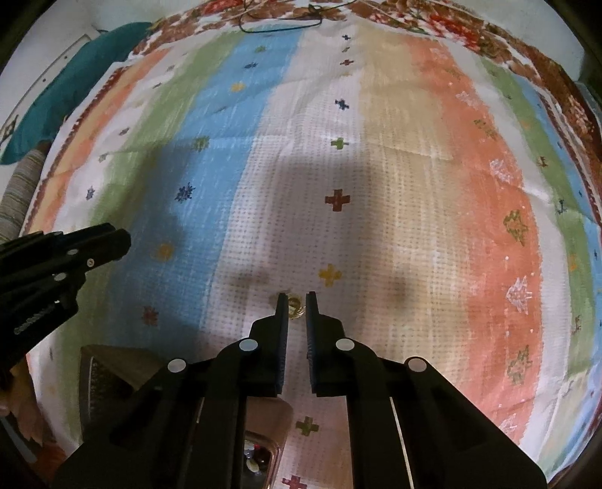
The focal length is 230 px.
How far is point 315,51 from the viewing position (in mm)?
263

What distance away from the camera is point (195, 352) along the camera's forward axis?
150mm

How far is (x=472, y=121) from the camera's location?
0.657 feet

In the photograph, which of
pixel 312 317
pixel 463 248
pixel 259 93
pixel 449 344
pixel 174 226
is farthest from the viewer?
pixel 259 93

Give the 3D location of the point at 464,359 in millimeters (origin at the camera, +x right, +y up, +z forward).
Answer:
(125, -87, 127)

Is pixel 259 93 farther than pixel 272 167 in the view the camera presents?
Yes

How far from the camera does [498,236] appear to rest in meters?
0.155

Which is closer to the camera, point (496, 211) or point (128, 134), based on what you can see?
point (496, 211)

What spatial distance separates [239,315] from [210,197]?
105 millimetres

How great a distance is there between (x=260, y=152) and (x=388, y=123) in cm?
13.0

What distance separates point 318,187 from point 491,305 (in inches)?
7.01

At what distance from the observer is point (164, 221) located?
0.622 ft

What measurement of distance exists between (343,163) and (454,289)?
13.8cm

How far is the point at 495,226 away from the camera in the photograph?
6.22 inches

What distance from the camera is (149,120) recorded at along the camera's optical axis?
248 millimetres

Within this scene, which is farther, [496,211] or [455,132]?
[455,132]

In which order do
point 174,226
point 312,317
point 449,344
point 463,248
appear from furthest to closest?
1. point 174,226
2. point 463,248
3. point 449,344
4. point 312,317

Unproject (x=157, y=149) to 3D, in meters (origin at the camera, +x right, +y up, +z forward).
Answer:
(-0.172, 0.116, 0.223)

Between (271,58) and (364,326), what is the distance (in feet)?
1.210

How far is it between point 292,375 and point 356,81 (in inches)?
12.09

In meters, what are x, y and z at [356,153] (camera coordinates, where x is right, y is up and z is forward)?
(0.049, 0.081, 0.188)

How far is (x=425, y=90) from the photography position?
221 mm

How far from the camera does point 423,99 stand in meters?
0.212
